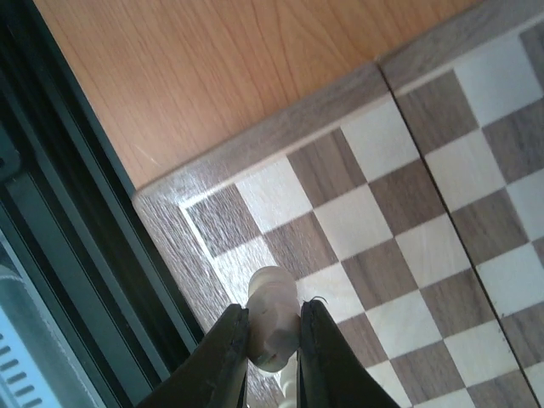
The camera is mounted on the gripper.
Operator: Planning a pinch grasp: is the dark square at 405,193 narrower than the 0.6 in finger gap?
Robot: No
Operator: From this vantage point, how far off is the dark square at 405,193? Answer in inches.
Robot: 6.4 in
